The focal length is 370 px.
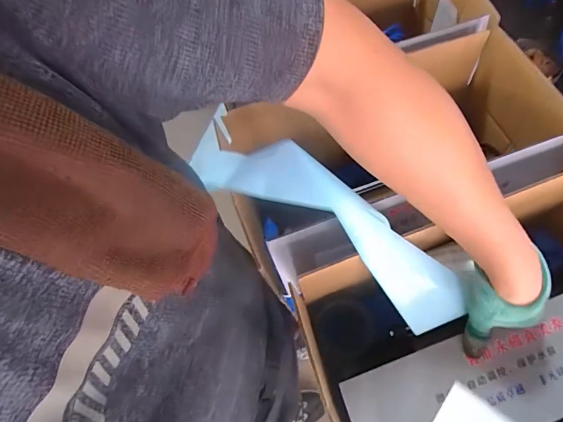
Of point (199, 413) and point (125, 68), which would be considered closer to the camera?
point (125, 68)

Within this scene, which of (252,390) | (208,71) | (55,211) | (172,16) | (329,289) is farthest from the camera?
(329,289)

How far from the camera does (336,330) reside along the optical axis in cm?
49.4

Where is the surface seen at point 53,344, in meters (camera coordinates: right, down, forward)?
(-0.105, 0.062, 0.185)

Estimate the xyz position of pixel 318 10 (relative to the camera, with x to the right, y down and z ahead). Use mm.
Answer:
(23, -121, 219)

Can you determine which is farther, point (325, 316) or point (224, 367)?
point (325, 316)

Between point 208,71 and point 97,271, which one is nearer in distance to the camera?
point 97,271

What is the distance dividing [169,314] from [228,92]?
0.145 m

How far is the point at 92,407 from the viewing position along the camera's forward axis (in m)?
0.210

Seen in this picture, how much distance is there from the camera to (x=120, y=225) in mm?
178

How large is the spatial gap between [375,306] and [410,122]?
0.297 m

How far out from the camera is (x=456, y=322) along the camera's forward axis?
0.408 metres

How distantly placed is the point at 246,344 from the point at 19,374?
214 mm

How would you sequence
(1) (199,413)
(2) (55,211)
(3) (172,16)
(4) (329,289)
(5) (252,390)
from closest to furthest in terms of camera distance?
(2) (55,211) < (3) (172,16) < (1) (199,413) < (5) (252,390) < (4) (329,289)

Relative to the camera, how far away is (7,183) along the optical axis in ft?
0.505

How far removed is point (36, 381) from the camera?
0.590 ft

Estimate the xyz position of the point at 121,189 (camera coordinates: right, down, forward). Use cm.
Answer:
(-7.0, -1.0, 17.1)

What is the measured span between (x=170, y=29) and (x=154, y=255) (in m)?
0.115

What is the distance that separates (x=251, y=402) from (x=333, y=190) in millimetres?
230

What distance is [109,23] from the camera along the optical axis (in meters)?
0.181

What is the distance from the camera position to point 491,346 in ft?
1.308

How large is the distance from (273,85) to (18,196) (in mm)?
149

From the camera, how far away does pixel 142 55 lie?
0.647 feet
